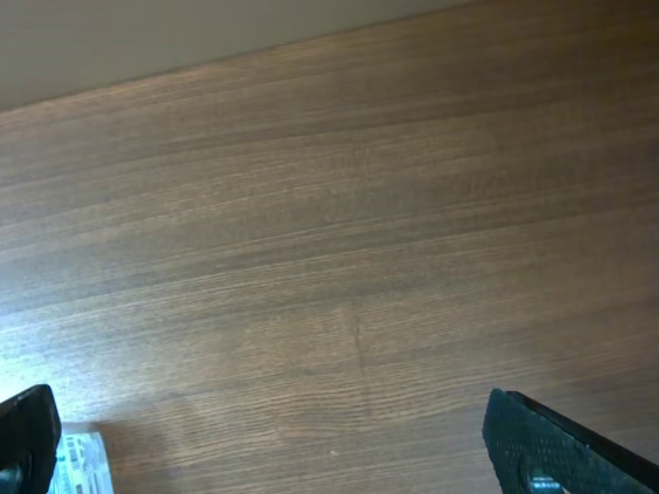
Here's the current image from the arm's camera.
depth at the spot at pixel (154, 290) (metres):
0.384
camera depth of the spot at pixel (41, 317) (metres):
0.372
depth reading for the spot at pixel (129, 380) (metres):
0.357
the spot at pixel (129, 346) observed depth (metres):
0.367
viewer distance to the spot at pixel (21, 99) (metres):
0.435
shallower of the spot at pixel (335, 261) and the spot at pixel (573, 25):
spot at pixel (335, 261)
